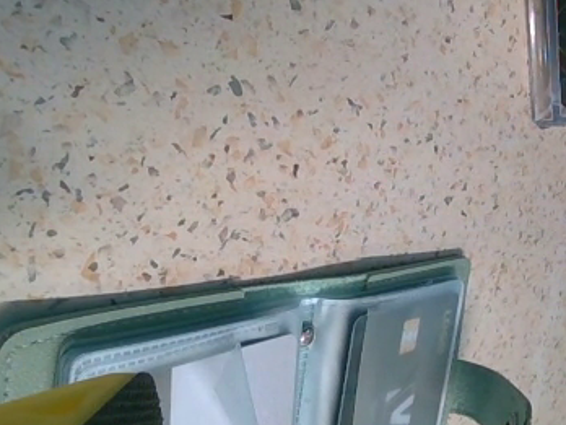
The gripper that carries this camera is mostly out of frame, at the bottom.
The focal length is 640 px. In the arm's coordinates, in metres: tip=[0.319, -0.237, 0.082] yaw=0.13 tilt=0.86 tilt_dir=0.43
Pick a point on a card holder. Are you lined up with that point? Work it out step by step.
Card holder: pixel (233, 347)
Spot straight below the gripper: (134, 277)
Error right in the image ≈ 0.017 m
Error up in the image ≈ -0.019 m
Image right, in the arm's axes = (cos(yaw), sin(yaw)) = (cos(0.13), sin(0.13)) = (0.992, 0.130)
Image up, in the arm's axes = (-sin(yaw), cos(yaw)) = (-0.130, 0.992)
Move = error right × image right + error up × image up = 0.017 × (0.992, 0.130) + (-0.019) × (-0.130, 0.992) = (0.019, -0.017) m
Goal = tip + move = (0.319, -0.237) + (0.019, -0.017) = (0.338, -0.254) m
Distance to move = √(0.019² + (-0.017)²) = 0.025 m
Lined up (within 0.02 m)? 0.025 ≥ 0.02, so no
